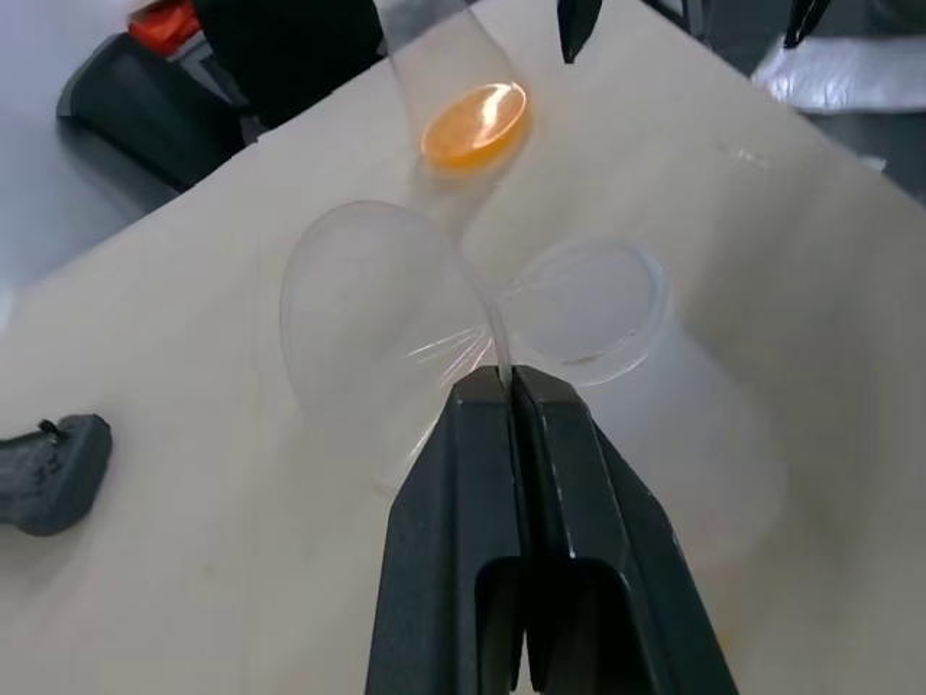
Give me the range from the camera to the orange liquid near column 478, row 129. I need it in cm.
~46 cm
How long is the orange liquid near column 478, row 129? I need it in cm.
~9 cm
